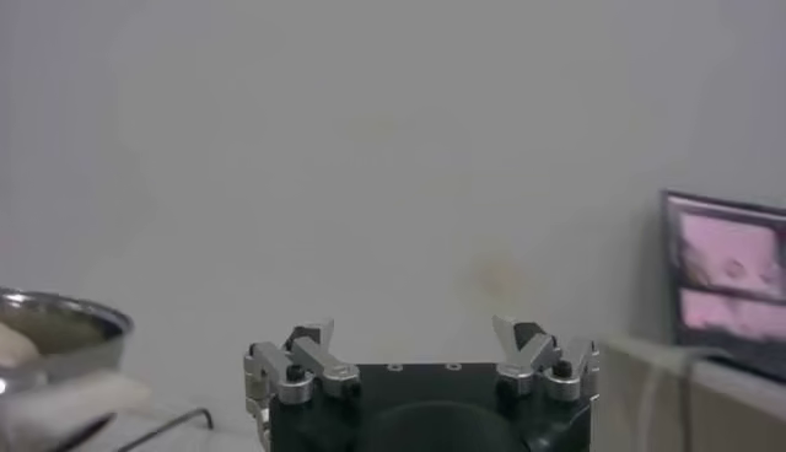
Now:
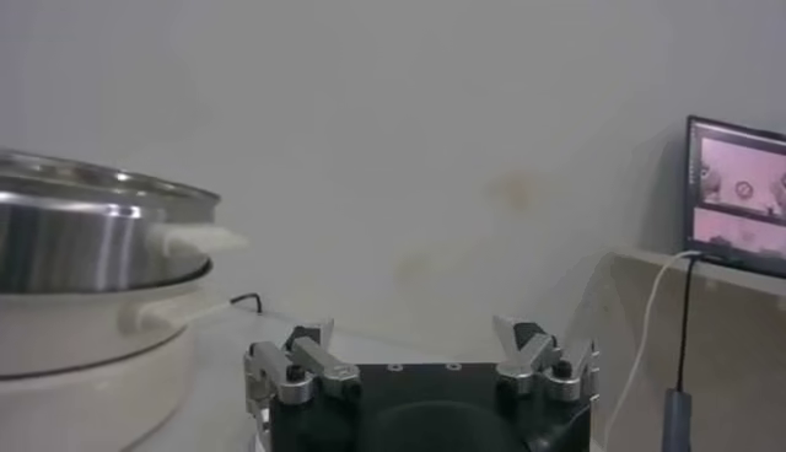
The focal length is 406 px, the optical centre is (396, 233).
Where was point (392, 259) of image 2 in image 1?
[359, 360]
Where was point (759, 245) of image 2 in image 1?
[760, 330]
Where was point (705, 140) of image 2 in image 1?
[684, 215]
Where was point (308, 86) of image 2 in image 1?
[265, 178]
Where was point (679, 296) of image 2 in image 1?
[678, 407]
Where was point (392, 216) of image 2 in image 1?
[357, 312]
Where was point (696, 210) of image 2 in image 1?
[685, 293]
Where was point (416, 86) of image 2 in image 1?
[378, 173]
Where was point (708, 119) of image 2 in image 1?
[682, 194]
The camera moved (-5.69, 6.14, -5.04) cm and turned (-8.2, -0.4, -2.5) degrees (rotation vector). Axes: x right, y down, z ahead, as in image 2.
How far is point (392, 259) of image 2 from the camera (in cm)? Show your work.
Same point in image 1: (359, 360)
Lens distortion: small
With the camera's turn undone = (359, 360) rotated by (8.2, 0.4, 2.5) degrees = (359, 297)
Disparity in y = 297 - 259 = 38 px
Pixels from centre = 297 - 233 = 64 px
Depth = (focal length · move down - pixels from centre · move ahead) / disparity = (406 · 6.14 - 64 · (-5.04)) / 38 = (2492.84 - (-322.56)) / 38 = 2815.4 / 38 = 74.1 cm
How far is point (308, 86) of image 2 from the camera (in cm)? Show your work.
Same point in image 1: (265, 178)
Lens distortion: small
With the camera's turn undone = (265, 178) rotated by (8.2, 0.4, 2.5) degrees = (268, 112)
Disparity in x = 268 - 308 = -40 px
Pixels from centre = 268 - 396 = -128 px
Depth = (focal length · move right - pixels from centre · move ahead) / disparity = (406 · (-5.69) - (-128) · (-5.04)) / (-40) = (-2310.14 - 645.12) / (-40) = -2955.26 / (-40) = 73.9 cm
